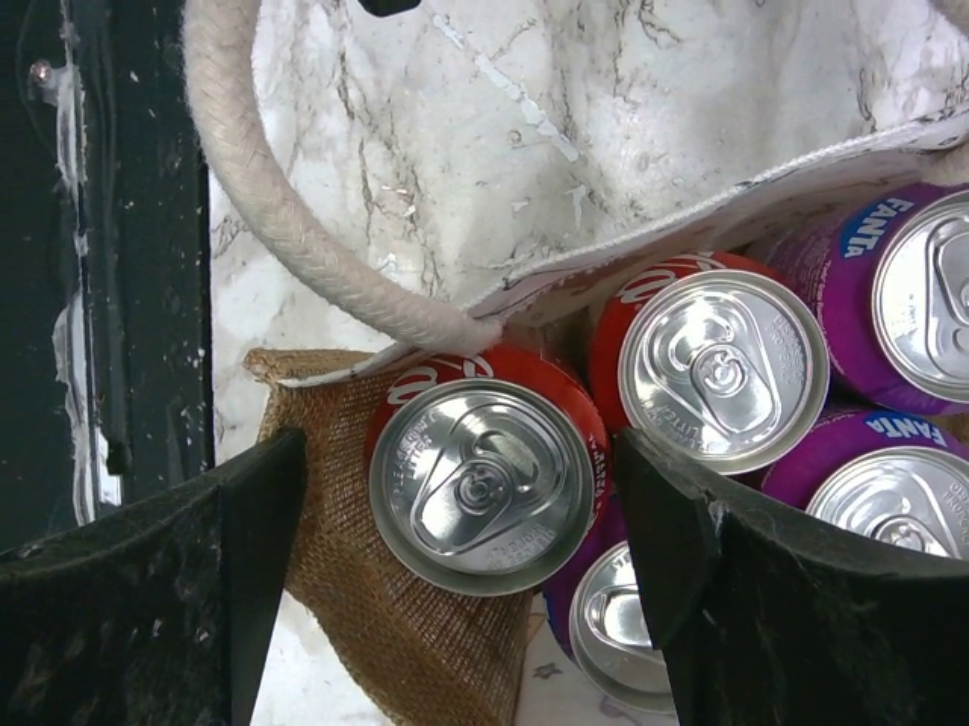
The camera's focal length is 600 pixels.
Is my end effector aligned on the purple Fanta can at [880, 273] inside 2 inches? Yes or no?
no
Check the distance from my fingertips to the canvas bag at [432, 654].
2.2 inches
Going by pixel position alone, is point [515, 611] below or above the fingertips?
below
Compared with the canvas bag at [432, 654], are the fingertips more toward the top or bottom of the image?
top
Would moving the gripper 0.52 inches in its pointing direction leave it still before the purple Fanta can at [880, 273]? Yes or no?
yes
